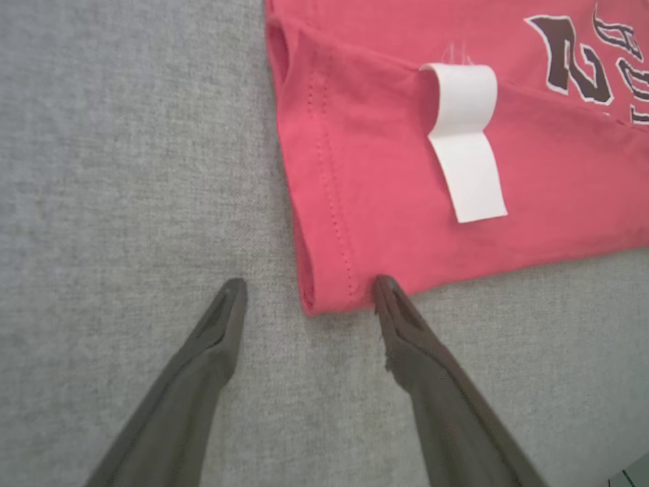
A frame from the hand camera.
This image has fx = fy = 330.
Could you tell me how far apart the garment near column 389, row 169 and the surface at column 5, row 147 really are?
11 cm

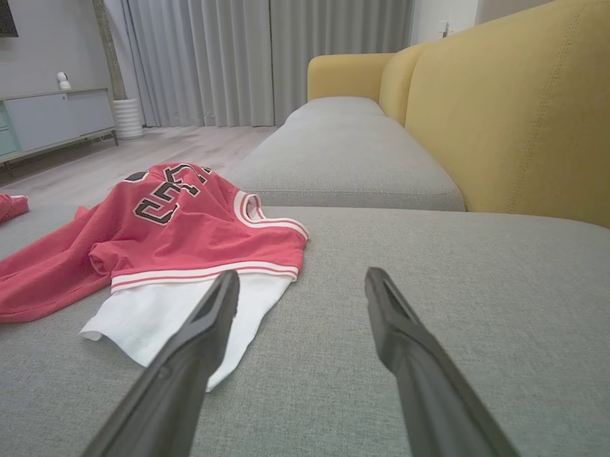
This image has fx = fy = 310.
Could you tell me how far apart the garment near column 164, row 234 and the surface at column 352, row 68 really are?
275 cm

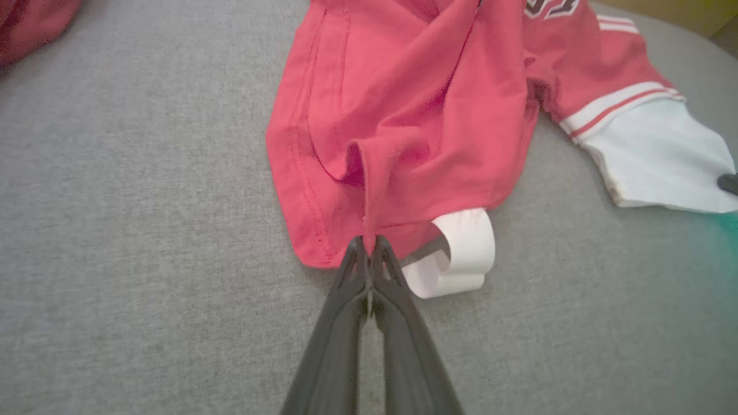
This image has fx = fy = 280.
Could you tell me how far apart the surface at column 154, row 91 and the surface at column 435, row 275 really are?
17 cm

